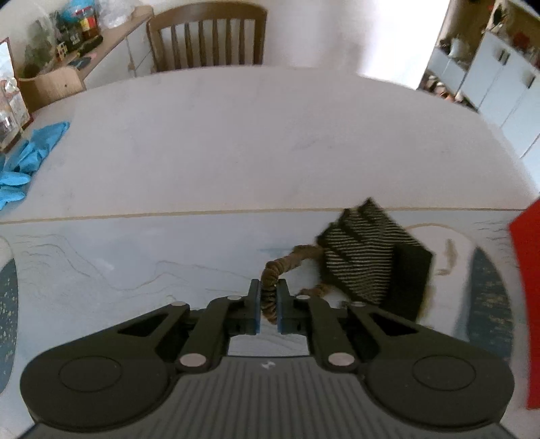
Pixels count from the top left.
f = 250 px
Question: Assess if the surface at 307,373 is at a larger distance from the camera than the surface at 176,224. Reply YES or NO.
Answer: NO

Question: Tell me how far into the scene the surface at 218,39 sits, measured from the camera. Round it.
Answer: About 0.76 m.

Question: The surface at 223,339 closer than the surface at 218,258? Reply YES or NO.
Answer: YES

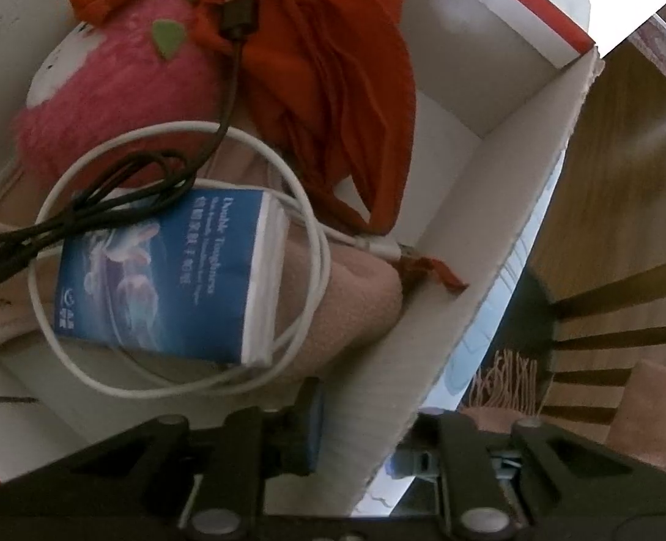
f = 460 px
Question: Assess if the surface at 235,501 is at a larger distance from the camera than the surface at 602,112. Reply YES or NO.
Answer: NO

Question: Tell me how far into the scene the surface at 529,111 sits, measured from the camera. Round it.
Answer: About 0.18 m.

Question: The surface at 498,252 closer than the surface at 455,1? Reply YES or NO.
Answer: YES

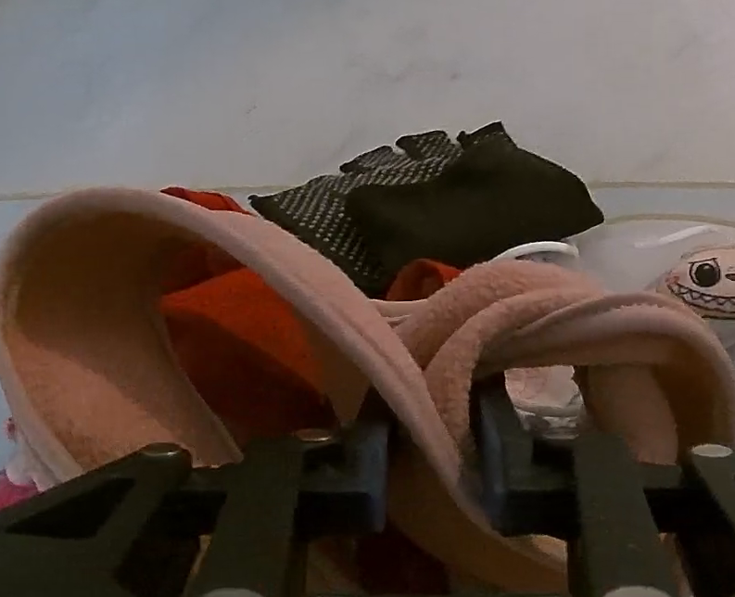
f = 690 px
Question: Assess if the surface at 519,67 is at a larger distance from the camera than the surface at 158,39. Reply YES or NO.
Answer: NO

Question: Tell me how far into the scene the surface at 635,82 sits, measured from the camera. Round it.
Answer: About 0.33 m.

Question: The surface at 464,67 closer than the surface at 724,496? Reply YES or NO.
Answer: NO

